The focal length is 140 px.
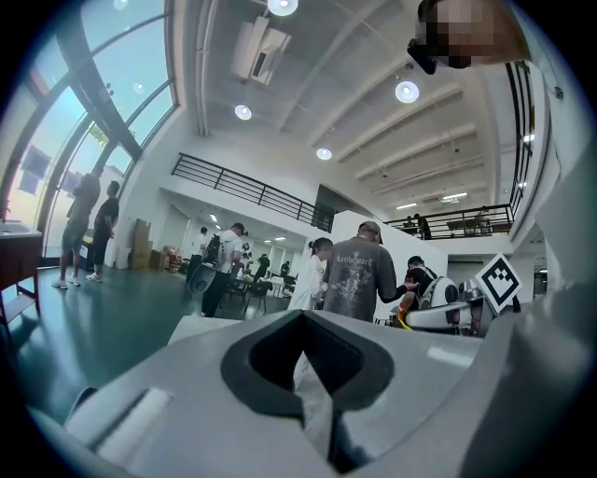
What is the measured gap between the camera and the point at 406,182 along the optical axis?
5.375 metres

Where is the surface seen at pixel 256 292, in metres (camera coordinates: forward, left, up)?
(2.898, 0.965, -1.131)

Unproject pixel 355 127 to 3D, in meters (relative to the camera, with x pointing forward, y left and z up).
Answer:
(4.065, -1.989, 4.077)

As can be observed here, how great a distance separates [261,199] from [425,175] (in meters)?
6.813

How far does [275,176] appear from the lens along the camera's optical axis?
4778mm

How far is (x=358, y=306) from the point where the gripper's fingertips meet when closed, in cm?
87.3

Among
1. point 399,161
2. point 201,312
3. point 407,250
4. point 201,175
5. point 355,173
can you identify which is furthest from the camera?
point 355,173

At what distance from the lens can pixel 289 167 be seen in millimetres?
5029

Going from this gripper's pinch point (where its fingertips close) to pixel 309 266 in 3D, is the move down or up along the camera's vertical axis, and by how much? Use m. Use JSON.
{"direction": "down", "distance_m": 0.199}

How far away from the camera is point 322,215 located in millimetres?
5803

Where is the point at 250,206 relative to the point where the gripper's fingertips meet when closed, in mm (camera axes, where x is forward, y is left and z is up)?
(4168, 1594, 1138)

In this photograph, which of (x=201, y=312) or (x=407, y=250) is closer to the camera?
(x=201, y=312)

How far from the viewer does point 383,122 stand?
11.403 feet

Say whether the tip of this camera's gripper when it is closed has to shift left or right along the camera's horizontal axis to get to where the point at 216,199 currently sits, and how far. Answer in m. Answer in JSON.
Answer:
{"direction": "left", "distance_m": 2.533}

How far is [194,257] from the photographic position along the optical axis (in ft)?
10.309

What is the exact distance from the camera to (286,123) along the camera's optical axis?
4412 mm

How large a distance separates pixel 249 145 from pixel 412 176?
691.3 centimetres

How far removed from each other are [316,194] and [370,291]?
5.209m

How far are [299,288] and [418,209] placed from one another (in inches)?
341.45

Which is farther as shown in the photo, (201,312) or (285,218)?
(285,218)

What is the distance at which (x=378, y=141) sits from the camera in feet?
14.165

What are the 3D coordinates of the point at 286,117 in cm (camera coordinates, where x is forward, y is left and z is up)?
(396.9, 47.1, 431.0)

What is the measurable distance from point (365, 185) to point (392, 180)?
1.410 m

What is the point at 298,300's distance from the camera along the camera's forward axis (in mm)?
1318

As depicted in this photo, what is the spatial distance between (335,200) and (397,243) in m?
4.074

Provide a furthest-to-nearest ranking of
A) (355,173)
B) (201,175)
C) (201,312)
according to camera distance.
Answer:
1. (355,173)
2. (201,175)
3. (201,312)

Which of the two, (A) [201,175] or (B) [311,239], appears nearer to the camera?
(A) [201,175]
